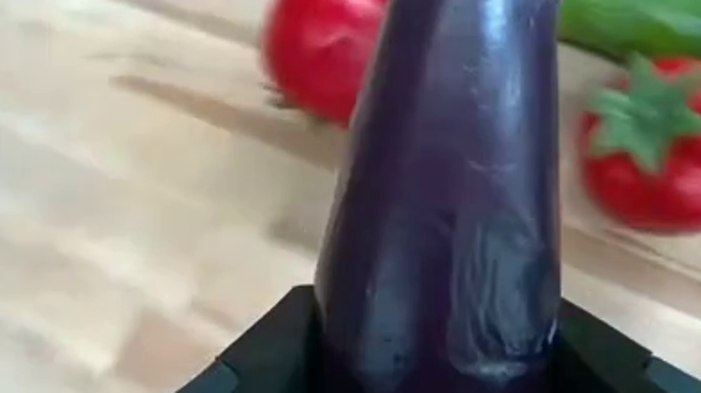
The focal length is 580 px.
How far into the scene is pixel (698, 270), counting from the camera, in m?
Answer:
0.244 metres
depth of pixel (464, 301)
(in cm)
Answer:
7.6 centimetres
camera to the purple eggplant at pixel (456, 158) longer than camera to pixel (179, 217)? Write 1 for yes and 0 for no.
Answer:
0
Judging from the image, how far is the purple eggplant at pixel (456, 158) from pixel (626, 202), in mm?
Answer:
155 millimetres
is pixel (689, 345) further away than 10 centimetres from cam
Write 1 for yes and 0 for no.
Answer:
1
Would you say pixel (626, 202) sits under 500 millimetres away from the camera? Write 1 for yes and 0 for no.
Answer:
1
